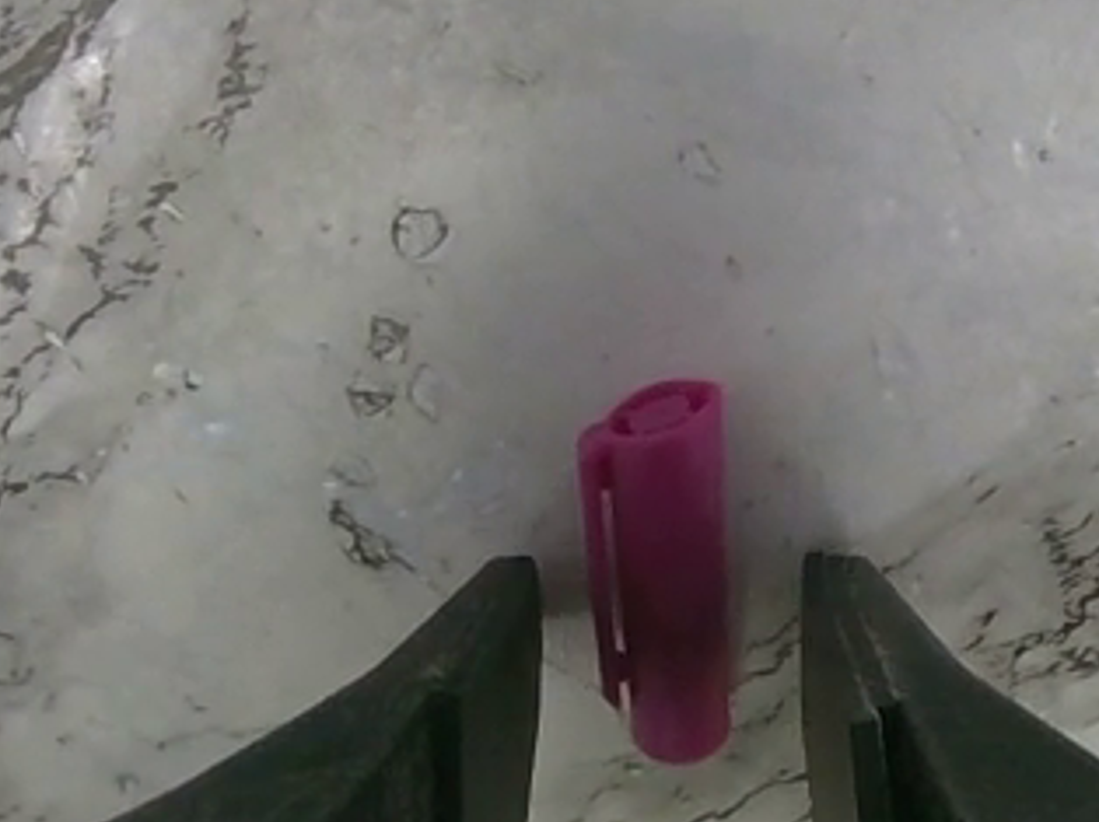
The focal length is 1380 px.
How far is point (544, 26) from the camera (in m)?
0.13
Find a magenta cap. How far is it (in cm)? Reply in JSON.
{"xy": [659, 484], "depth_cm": 13.9}
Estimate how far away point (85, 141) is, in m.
0.13
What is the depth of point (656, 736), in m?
0.15
